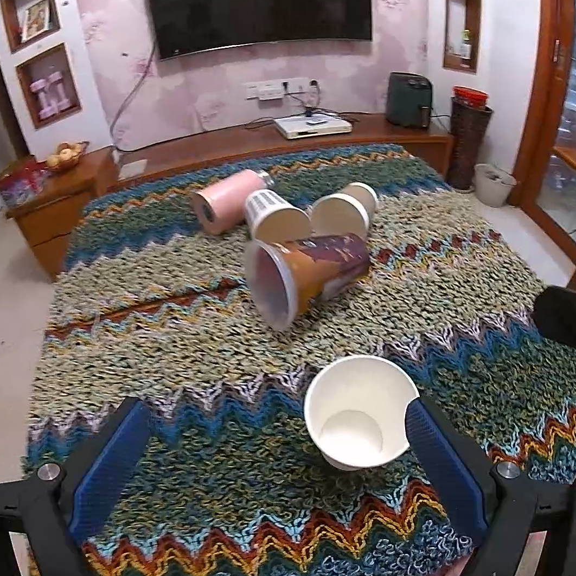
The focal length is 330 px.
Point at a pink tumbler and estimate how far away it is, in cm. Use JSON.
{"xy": [217, 206], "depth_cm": 41.5}
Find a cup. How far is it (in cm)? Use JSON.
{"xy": [287, 275], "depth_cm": 28.4}
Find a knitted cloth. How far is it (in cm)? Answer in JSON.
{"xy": [232, 534], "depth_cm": 21.7}
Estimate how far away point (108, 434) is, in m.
0.086
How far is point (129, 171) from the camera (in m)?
1.382
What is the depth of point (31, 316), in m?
1.306
